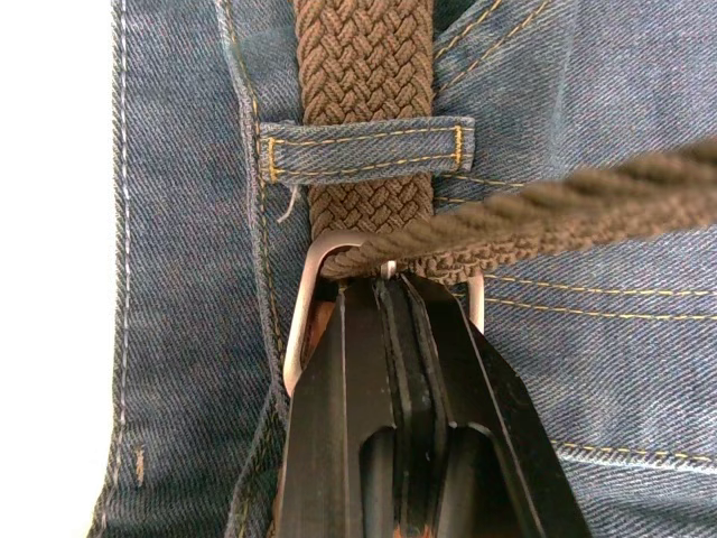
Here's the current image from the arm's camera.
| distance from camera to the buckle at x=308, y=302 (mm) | 92 |
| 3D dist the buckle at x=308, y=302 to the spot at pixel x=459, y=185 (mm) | 44 |
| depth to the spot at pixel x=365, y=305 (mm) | 74 |
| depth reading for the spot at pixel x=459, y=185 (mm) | 103 |
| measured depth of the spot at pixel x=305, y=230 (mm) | 101 |
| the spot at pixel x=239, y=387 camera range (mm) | 93 |
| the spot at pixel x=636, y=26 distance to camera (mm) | 110 |
